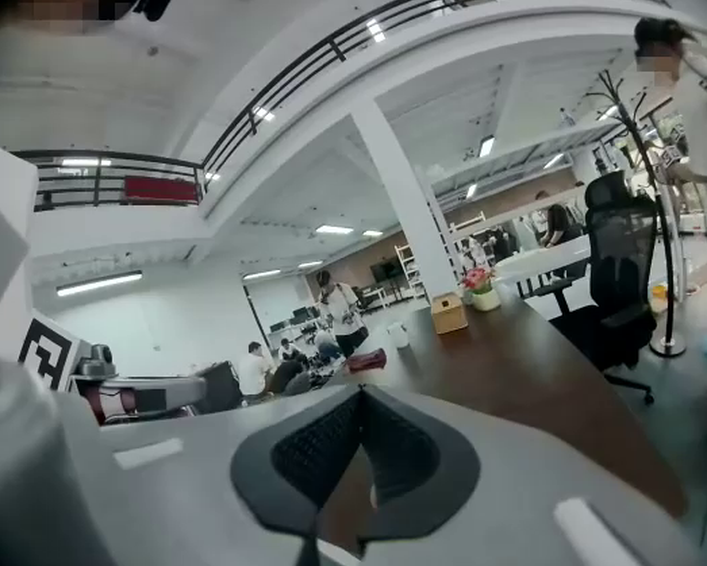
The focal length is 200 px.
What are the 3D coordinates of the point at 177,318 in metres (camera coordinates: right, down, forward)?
(-2.824, 0.538, 2.694)

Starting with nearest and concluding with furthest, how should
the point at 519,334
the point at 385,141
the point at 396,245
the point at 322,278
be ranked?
the point at 519,334
the point at 385,141
the point at 322,278
the point at 396,245

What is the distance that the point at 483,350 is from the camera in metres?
0.511

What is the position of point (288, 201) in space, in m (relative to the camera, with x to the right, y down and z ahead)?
(-0.967, -1.204, 2.870)

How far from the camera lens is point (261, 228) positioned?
3.204 metres

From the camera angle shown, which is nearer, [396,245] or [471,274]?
[471,274]

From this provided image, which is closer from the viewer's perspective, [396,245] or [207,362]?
[207,362]

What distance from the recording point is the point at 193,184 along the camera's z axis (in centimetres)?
241.1

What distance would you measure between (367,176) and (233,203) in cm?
194.2

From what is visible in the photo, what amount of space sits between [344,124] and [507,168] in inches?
57.00

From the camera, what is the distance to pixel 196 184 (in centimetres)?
241.8

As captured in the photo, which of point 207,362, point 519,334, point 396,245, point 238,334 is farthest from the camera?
point 396,245

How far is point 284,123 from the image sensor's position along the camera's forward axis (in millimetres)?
1459

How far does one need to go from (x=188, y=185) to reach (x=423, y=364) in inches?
138.87

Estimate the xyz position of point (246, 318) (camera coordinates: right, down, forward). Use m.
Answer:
(-2.105, 0.678, 3.747)

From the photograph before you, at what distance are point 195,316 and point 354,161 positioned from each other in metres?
3.402

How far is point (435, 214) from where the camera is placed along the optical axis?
1.245 metres

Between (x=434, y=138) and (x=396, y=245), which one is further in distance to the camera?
(x=396, y=245)

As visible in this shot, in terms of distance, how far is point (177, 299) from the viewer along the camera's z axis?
278.1 centimetres

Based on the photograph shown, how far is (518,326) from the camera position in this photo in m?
0.529

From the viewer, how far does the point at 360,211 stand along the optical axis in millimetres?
4395

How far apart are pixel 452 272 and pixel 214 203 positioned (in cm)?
259.3

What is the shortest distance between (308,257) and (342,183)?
2.753 meters
